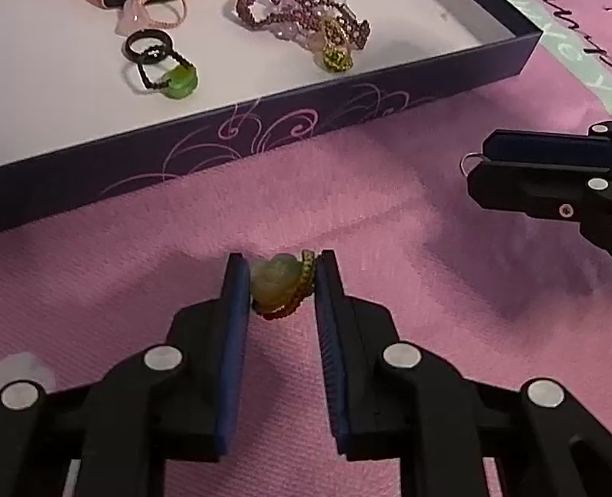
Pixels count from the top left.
Question: which one is more distant pixel (392,241) or pixel (166,319)
Answer: pixel (392,241)

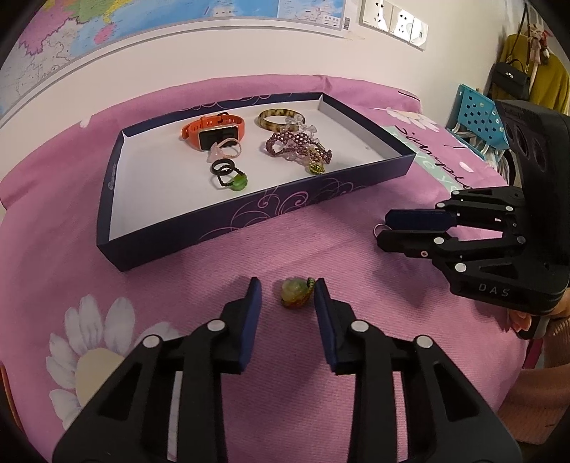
Question: which one is more distant pixel (387,298) or pixel (140,135)
Answer: pixel (140,135)

